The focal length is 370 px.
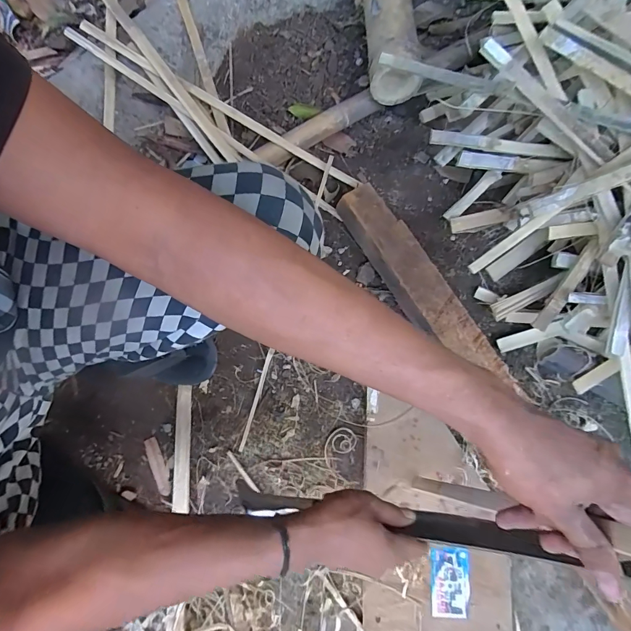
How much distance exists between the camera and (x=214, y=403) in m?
0.595

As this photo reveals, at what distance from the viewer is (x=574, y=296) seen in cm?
56.7

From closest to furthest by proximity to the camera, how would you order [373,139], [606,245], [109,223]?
[109,223] → [606,245] → [373,139]

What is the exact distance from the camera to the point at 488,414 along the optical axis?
0.878 ft

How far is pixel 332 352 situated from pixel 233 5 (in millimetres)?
666

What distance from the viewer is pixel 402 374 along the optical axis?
257 millimetres

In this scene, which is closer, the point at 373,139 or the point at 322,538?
the point at 322,538

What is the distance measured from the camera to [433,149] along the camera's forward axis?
2.321 ft

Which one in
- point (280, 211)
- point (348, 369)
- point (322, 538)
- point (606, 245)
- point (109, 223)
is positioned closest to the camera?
point (109, 223)

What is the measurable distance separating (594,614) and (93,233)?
840 mm

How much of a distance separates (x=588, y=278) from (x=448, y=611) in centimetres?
53.1

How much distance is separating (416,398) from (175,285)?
18.2 cm

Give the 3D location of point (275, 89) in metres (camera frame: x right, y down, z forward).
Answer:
(-0.074, -0.408, 0.638)

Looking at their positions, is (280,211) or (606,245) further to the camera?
(606,245)

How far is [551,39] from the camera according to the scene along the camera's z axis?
1.587ft

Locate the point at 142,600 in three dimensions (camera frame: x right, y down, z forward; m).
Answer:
(-0.149, 0.241, 0.315)

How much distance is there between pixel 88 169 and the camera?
18.5 centimetres

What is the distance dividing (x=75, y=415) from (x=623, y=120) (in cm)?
87.6

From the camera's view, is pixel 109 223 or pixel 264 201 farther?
pixel 264 201

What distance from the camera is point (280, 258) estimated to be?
23.3cm

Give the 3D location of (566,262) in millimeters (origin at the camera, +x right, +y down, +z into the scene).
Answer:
(379, -84, 606)

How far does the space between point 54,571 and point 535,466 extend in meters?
0.368

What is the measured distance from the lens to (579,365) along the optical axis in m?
0.620
